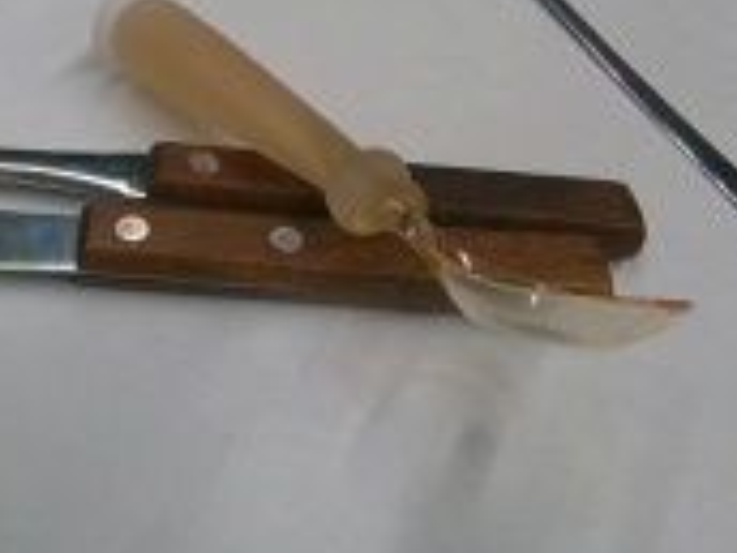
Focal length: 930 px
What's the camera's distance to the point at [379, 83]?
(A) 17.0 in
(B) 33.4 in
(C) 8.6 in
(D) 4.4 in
(C)

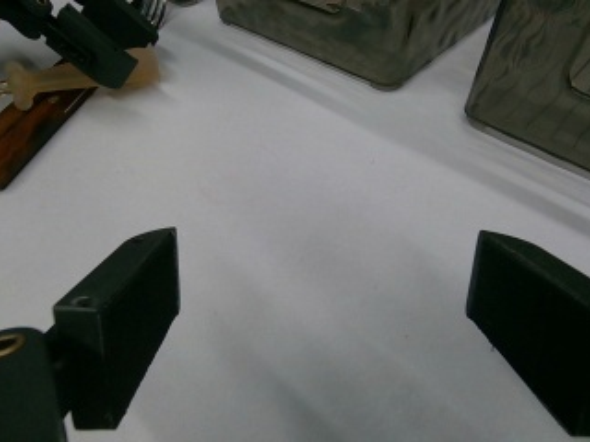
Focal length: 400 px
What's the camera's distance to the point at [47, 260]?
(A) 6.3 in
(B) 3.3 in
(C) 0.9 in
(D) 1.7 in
(A)

